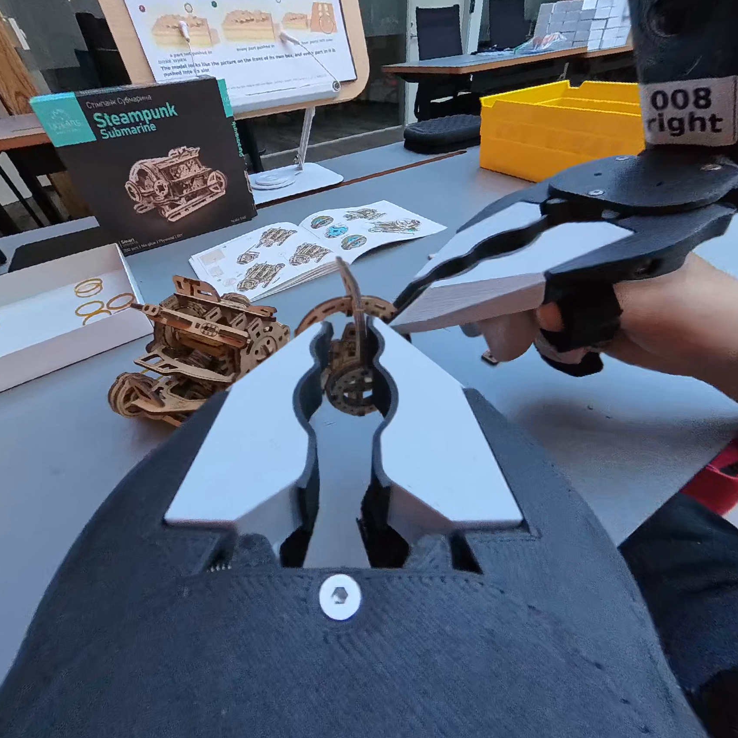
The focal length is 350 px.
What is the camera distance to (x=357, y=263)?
398 millimetres

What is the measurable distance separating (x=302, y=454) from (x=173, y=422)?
0.645 ft

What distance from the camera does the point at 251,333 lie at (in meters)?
0.20

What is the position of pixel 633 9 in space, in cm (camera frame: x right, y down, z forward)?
(10.5, -14.5, 14.0)

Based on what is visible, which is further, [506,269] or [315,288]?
[315,288]

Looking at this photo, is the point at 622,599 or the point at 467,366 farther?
the point at 467,366

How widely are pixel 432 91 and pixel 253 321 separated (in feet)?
9.29

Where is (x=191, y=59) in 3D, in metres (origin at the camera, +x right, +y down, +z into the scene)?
(-0.229, -0.398, 0.416)

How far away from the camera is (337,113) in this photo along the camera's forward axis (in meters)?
4.60

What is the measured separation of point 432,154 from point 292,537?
0.76 m

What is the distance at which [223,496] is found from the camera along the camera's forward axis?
0.223ft

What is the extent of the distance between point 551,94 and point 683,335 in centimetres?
67.9

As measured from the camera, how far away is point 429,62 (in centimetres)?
223.8

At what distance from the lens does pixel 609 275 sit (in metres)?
0.14

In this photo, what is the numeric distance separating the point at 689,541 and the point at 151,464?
1.375ft

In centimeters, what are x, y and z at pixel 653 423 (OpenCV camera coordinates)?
(18.0, 3.4, 23.6)

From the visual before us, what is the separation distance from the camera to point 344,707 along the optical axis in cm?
4.2

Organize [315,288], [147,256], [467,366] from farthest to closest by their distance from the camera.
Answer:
1. [147,256]
2. [315,288]
3. [467,366]

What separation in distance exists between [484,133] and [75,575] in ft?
2.36

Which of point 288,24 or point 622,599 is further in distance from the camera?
point 288,24

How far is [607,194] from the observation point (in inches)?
6.28

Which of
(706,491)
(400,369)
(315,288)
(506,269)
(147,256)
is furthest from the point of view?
(706,491)

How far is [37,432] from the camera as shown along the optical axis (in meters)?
0.24
